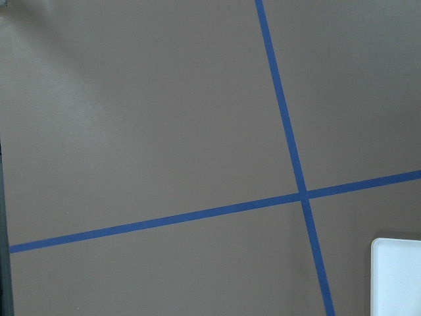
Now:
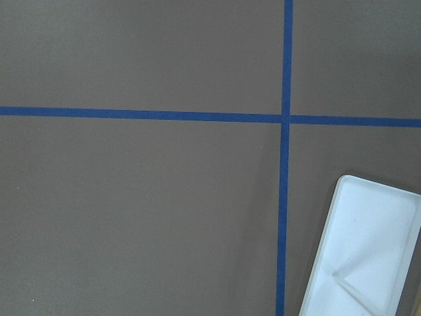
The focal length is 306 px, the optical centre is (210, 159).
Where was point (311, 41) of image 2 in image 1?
[309, 121]
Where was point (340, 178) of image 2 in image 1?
[372, 242]
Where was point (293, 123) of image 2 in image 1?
[312, 198]
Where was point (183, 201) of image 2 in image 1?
[225, 294]
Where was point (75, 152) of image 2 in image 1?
[121, 265]
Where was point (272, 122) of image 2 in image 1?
[292, 201]
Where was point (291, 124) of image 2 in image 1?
[310, 200]
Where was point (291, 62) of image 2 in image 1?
[295, 144]
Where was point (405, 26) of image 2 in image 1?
[393, 86]
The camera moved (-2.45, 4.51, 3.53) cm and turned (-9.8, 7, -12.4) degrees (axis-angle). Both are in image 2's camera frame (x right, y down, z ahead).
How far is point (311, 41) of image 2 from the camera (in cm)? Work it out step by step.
Same point in image 1: (309, 121)
Lens distortion: small
Without the rotation = (309, 121) rotated by (9.8, -7, 12.4) degrees = (283, 87)
Shift in y = 87 - 41 = 46 px
Pixels from centre = 87 - 159 = -72 px
Depth = (focal length * move down - pixels from centre * move ahead) / shift = (306 * 4.51 - (-72) * 3.53) / 46 = (1380.06 - (-254.16)) / 46 = 1634.22 / 46 = 35.5 cm
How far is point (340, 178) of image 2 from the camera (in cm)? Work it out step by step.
Same point in image 1: (372, 242)
Lens distortion: small
Without the rotation = (372, 242) rotated by (9.8, -7, 12.4) degrees = (308, 211)
Shift in y = 211 - 178 = 33 px
Pixels from centre = 211 - 159 = 52 px
Depth = (focal length * move down - pixels from centre * move ahead) / shift = (306 * 4.51 - 52 * 3.53) / 33 = (1380.06 - 183.56) / 33 = 1196.5 / 33 = 36.3 cm
